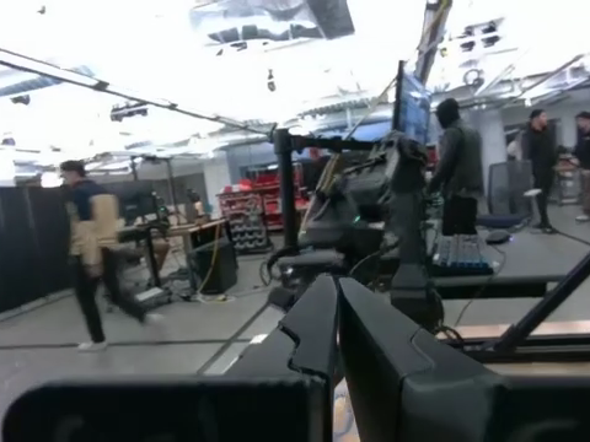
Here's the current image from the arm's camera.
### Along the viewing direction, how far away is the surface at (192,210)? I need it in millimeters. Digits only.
5023

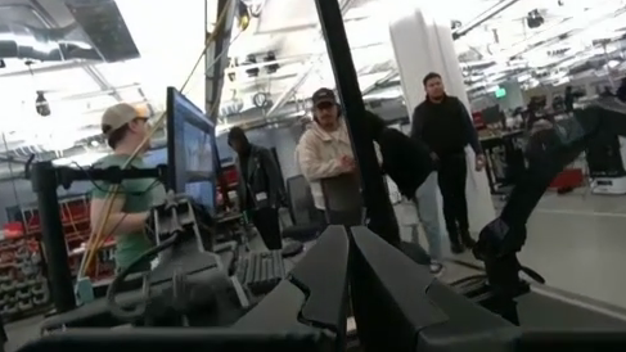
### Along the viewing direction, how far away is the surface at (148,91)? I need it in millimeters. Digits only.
4733

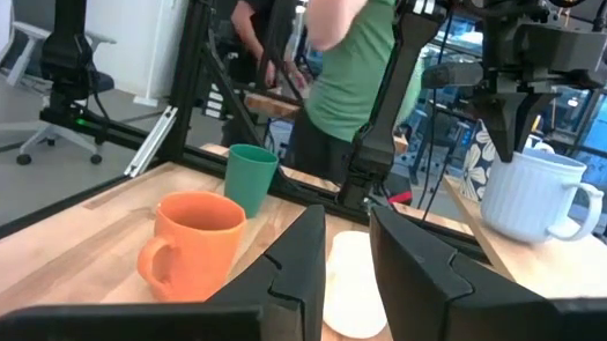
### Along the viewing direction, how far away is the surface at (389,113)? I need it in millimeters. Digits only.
643

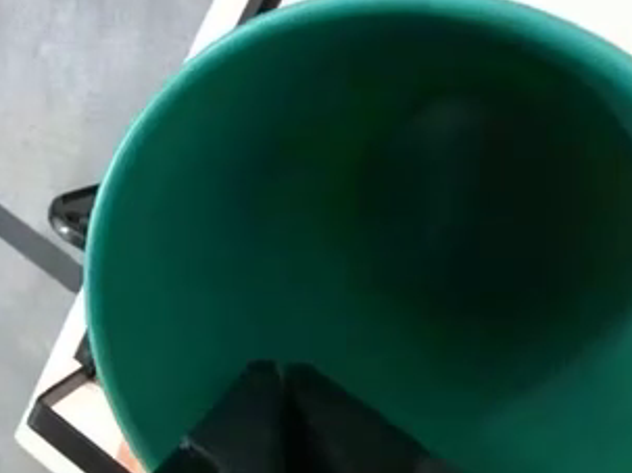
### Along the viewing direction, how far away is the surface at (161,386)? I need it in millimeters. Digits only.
106

